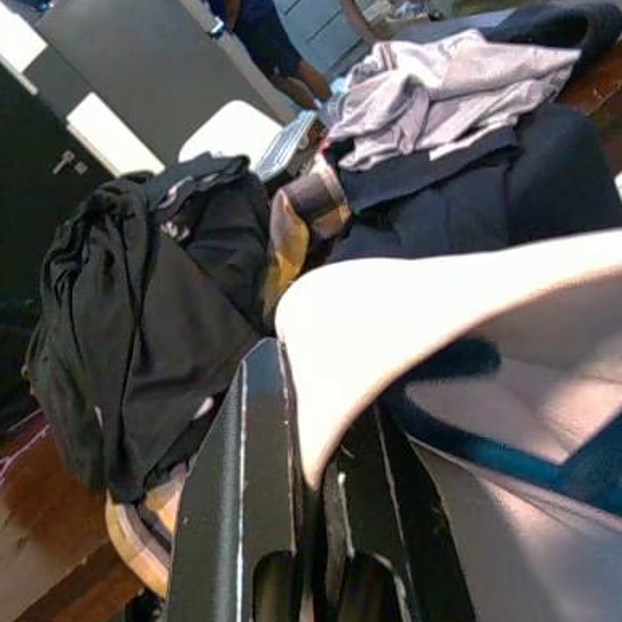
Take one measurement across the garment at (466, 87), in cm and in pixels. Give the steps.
Actual span ~ 23.8 cm
Endpoints: (335, 113), (572, 67)
Span in pixels = sqrt((572 - 335)**2 + (113 - 67)**2) = 241 px
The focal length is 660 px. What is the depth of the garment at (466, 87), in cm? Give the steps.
Distance from the camera = focal length * actual span / span in pixels = 660 * 23.8 / 241 = 65.2 cm
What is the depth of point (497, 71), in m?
0.598
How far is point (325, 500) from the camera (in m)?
0.070
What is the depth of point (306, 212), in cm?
69.6
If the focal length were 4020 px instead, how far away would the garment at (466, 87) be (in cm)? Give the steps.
Distance from the camera = focal length * actual span / span in pixels = 4020 * 23.8 / 241 = 397.0 cm
